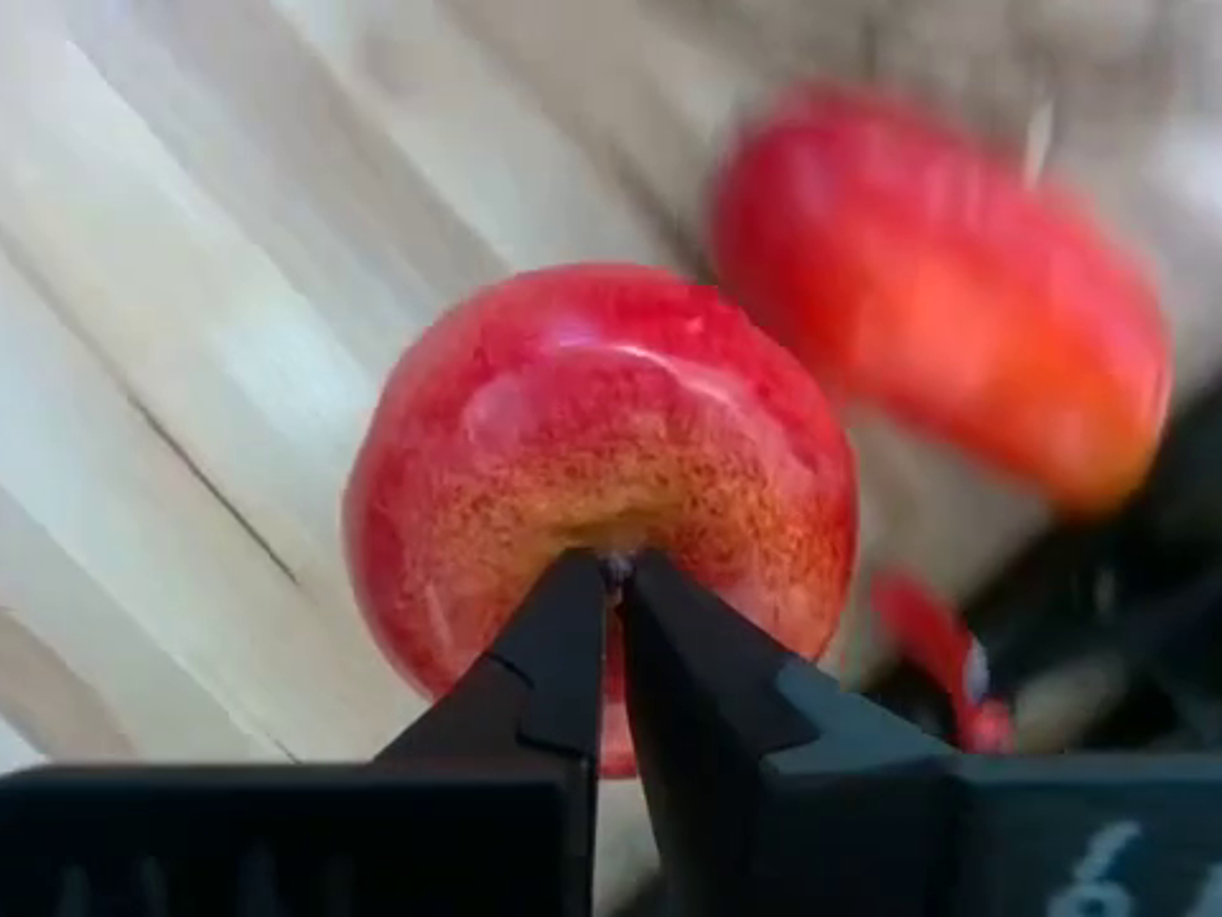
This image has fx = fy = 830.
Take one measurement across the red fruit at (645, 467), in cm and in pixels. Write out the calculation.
True span ≈ 7.2 cm
Edges: (345, 496), (849, 448)
Span in the image = √((849 - 345)² + (496 - 448)²) = 506 px
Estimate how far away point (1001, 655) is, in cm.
23.9
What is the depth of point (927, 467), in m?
0.237
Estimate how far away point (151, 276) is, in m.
0.225
